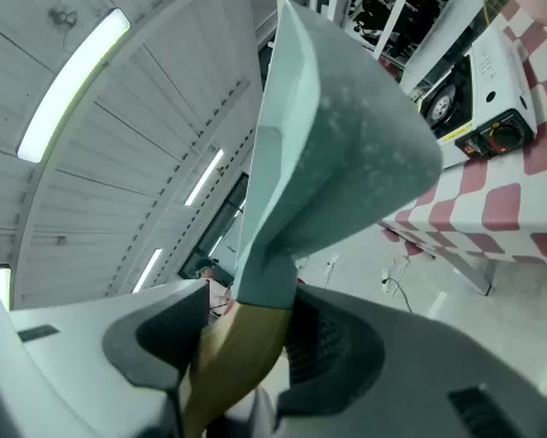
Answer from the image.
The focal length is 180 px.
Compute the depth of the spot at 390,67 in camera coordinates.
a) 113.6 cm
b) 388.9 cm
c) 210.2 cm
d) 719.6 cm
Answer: c
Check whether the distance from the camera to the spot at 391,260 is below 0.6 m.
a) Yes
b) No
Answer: b
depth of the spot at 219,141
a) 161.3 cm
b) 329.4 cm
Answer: b
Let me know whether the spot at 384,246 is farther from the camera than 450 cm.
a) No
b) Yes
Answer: a
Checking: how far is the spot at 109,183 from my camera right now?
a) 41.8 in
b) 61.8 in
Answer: b
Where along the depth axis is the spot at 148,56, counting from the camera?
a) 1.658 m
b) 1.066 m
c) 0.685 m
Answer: b
